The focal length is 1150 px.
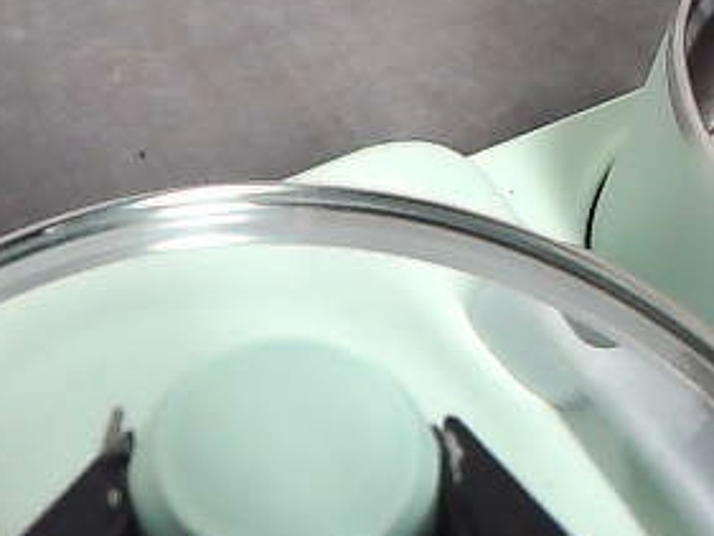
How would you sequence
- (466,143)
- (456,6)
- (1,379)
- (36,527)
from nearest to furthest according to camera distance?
(36,527), (1,379), (466,143), (456,6)

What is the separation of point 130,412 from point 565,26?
0.363 m

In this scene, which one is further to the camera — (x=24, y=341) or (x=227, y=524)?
(x=24, y=341)

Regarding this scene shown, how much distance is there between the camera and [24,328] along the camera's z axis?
0.175 meters

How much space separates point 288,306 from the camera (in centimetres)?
18.7

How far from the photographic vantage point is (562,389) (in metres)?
0.191

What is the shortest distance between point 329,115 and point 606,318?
282 mm

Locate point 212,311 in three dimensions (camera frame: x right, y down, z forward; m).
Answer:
(-0.023, 0.007, 0.184)

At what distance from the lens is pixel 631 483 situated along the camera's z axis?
7.35 inches

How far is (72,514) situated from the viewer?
0.100 m

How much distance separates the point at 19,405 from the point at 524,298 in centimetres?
8.0

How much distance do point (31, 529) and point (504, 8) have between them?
1.401 ft

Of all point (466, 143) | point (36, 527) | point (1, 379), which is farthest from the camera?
point (466, 143)

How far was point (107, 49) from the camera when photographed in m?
0.456

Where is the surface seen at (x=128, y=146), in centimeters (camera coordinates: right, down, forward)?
(-8.7, -4.6, 43.1)

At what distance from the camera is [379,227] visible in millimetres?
186

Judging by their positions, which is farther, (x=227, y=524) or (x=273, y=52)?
(x=273, y=52)

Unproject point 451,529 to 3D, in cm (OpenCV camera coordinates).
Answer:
(0.8, 2.2, 9.9)

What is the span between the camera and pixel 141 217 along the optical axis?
18.0 centimetres

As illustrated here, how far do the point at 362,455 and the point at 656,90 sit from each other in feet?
0.724

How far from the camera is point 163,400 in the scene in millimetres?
109

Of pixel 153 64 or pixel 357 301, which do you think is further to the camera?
pixel 153 64

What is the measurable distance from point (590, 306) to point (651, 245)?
13.8 centimetres
